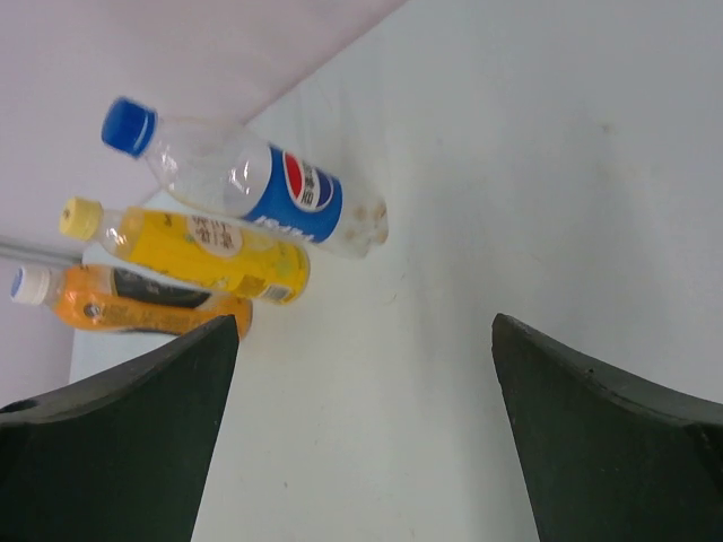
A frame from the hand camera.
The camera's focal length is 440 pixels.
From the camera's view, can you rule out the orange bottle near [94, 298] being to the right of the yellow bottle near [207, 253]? Yes
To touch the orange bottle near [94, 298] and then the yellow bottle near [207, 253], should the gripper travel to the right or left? Right
